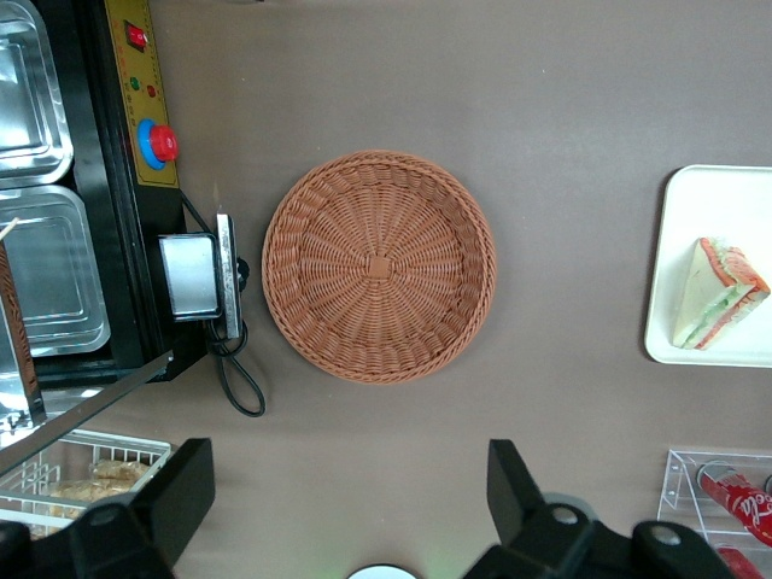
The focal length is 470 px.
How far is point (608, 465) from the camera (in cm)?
68.0
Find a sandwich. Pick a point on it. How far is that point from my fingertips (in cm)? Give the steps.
Where the fingertips would meet: pixel (354, 445), depth: about 16.3 cm
Sandwich: pixel (725, 288), depth: about 53.0 cm
Forward = object depth - fingertip depth = 53.0 - 16.3 = 36.7 cm
Right of the fingertips: about 39.6 cm
Down from the fingertips: about -6.0 cm
Distance = sqrt(forward^2 + right^2 + down^2) = sqrt(36.7^2 + 39.6^2 + (-6.0)^2) = 54.3 cm
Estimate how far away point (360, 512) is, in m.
0.708
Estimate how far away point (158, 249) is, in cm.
55.8
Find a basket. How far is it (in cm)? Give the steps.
Position in the image: (379, 253)
Edge pixels: (263, 267), (495, 267)
Apparent size = 495 - 263 = 232 px
Real size: about 28.8 cm
Depth = focal length * real size / apparent size = 470 * 28.8 / 232 = 58.3 cm
